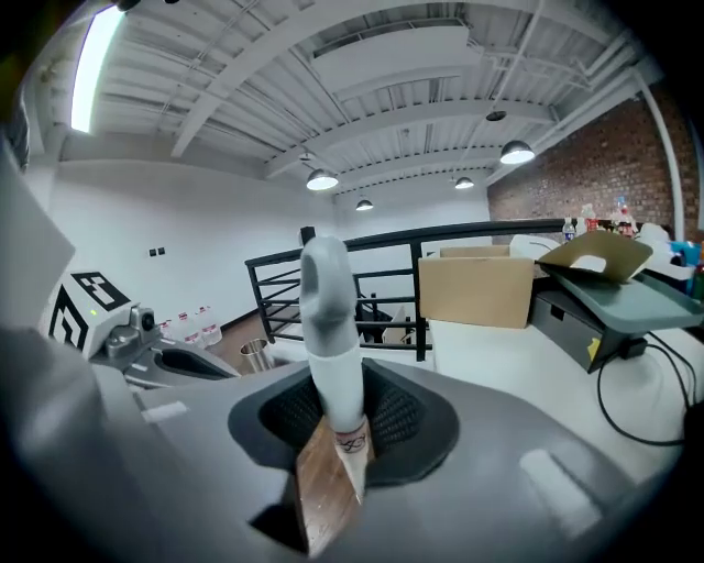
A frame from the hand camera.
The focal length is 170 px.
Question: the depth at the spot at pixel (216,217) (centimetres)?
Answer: 221.2 centimetres

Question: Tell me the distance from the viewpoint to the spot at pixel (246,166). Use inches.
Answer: 103.7 inches

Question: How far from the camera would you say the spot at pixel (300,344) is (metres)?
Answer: 1.574 metres

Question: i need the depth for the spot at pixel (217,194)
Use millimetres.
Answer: 2182 millimetres

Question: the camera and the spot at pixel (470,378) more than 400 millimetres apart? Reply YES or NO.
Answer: NO

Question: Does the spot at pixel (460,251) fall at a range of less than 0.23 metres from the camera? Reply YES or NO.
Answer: NO

